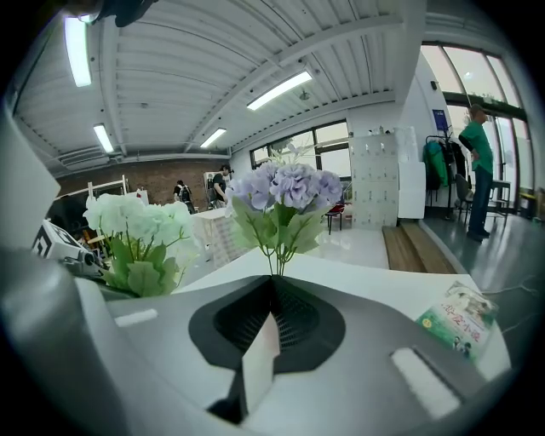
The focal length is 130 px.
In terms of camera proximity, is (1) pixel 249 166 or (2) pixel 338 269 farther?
(1) pixel 249 166

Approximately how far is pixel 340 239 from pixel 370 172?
4.529 ft

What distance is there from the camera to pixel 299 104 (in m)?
2.42

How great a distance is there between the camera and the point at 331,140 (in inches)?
115.02

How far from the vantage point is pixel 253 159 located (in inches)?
165.67

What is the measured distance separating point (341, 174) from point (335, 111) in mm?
1557

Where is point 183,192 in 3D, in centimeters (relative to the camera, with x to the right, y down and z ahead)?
(-252.1, -62.1, 316.4)

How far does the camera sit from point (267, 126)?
3408mm

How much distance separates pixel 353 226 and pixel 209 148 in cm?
493.1

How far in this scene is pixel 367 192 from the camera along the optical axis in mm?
2107

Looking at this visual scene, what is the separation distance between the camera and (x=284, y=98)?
2.17m

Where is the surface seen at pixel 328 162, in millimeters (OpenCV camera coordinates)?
(1455, -1410, 3154)

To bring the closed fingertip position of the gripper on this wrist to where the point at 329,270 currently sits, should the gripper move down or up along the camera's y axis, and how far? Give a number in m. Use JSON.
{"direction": "down", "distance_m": 0.124}

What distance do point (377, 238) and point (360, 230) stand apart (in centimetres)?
42.6

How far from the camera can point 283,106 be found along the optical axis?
2.46 metres

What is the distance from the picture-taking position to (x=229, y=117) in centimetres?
257.4

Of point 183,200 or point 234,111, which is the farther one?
point 183,200

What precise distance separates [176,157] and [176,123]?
1.42m

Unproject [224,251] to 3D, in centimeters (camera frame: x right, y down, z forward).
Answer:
(-53.9, 40.1, 133.5)

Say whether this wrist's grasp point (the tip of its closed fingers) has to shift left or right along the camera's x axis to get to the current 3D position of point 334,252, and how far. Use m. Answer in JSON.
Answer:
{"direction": "right", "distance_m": 0.888}

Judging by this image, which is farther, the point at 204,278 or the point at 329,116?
the point at 329,116

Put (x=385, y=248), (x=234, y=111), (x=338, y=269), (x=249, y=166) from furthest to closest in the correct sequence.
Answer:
(x=249, y=166)
(x=234, y=111)
(x=385, y=248)
(x=338, y=269)

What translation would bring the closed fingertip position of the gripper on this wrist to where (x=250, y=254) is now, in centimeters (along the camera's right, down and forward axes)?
(-9.3, 11.8, 43.9)

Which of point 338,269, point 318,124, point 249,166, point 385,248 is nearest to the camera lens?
point 338,269

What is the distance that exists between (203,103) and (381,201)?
3895 millimetres

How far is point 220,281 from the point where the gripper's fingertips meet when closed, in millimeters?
363

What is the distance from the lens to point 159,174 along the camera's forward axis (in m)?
3.07
